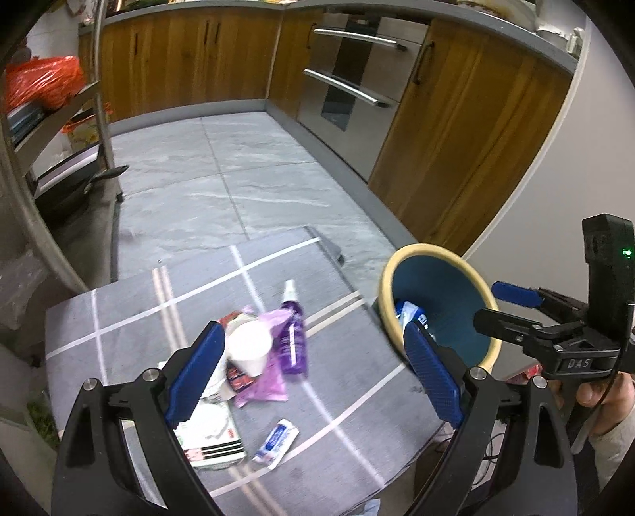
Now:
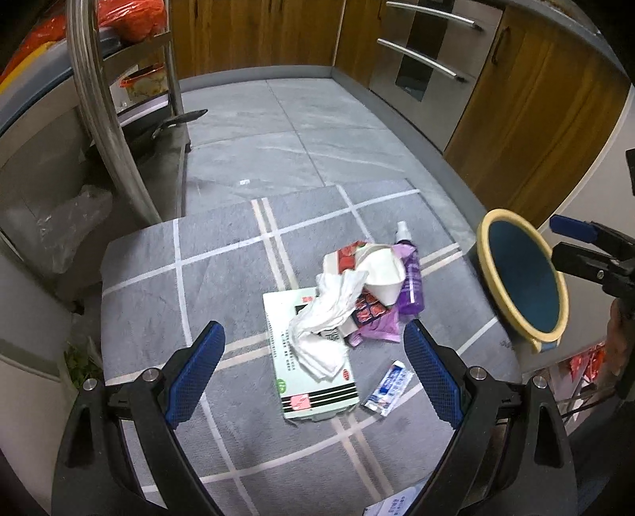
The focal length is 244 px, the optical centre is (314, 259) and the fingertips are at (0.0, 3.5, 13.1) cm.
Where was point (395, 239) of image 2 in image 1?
[281, 300]
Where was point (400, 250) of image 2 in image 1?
[273, 318]
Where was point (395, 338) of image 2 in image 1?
[281, 397]
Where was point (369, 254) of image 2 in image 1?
[236, 328]
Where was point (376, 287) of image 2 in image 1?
[238, 362]
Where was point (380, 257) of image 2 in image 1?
[244, 331]
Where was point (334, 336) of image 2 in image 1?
[218, 400]
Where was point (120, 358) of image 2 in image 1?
[63, 411]
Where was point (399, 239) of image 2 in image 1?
[283, 300]
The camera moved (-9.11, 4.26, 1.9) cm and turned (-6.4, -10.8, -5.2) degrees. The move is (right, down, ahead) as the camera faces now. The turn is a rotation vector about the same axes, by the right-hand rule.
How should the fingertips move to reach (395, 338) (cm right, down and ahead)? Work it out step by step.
In image 1: (281, 397)
Lens distortion: too large to triangulate
Depth by eye ≈ 24.8 cm
Right of the camera ≈ 8.9 cm
Down from the camera ≈ 8.6 cm
Offset = (right, down, depth) − fingertips = (8.9, 8.6, 24.8) − (0.0, 3.5, 13.1) = (8.9, 5.1, 11.7) cm
Is that point where the fingertips would close? no
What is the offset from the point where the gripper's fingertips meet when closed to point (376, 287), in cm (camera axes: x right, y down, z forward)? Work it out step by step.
In image 1: (238, 362)
Lens distortion: too large to triangulate
Depth by eye ≈ 20.7 cm
Right of the camera = (x − centre x) × depth / focal length = (376 − 314) × 20.7 / 244 = 5.3 cm
Down from the camera = (y − centre y) × depth / focal length = (287 − 259) × 20.7 / 244 = 2.4 cm
Offset = (right, down, depth) − fingertips = (5.3, 2.4, 20.7) − (0.0, 3.5, 13.1) = (5.3, -1.1, 7.6) cm
Is that point where the fingertips would close? no
